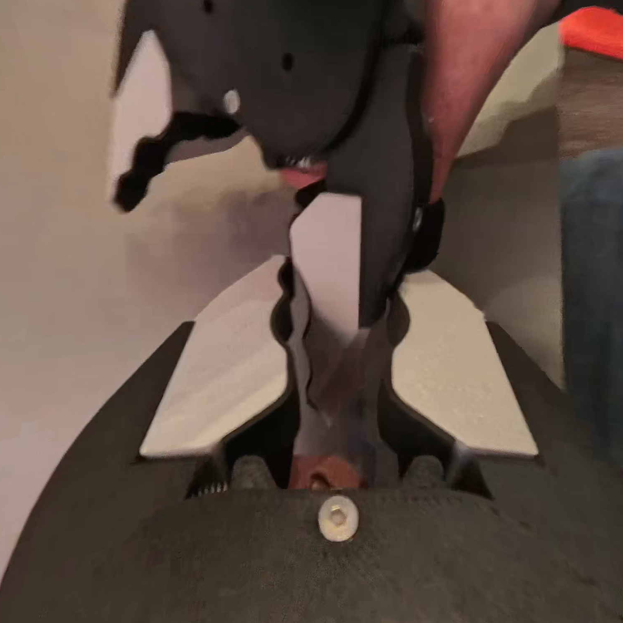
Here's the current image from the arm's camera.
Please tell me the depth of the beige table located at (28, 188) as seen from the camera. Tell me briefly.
21.9 cm.
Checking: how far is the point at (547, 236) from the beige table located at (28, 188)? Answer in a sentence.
It comes to 30.4 cm.
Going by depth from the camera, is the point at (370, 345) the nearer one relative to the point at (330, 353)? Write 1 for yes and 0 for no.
0
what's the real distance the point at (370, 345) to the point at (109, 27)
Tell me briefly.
29.4 cm
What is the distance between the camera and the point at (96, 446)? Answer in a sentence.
It's roughly 6.8 cm from the lens.
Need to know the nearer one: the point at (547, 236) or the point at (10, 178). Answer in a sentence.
The point at (547, 236) is closest.
